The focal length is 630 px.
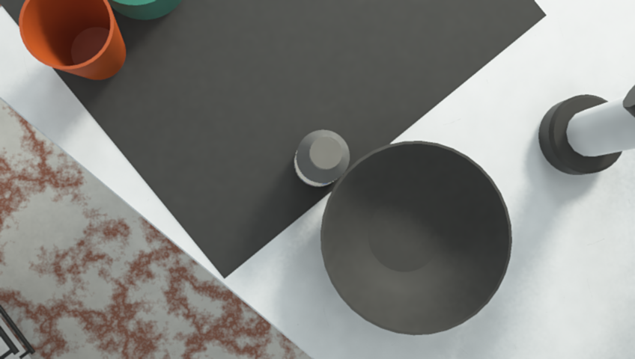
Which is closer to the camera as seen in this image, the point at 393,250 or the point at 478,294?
the point at 478,294

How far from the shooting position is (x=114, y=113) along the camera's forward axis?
2.250ft

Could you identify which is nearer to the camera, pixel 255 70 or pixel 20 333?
pixel 255 70

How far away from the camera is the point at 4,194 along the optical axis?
5.154ft

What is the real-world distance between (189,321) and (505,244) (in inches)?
43.55

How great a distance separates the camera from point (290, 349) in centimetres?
159.5

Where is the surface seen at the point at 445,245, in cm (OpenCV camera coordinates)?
(14.0, 7.3, 69.6)

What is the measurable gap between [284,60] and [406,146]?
0.171m

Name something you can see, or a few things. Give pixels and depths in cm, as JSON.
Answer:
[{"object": "bottle", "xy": [321, 158], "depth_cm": 58.4}, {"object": "bowl", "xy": [415, 238], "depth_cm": 69.6}, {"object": "cup", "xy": [73, 36], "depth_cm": 67.9}]

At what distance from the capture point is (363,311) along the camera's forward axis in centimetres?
63.2

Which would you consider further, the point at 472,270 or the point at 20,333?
the point at 20,333

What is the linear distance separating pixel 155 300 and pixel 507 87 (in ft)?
3.727

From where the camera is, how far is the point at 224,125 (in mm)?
693

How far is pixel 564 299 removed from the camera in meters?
0.707

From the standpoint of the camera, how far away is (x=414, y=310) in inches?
26.09

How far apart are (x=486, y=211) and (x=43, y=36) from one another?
0.480m

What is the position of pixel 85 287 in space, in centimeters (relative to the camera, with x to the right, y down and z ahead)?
(-57.4, 26.8, 157.1)

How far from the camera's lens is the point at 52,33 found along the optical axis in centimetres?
63.8
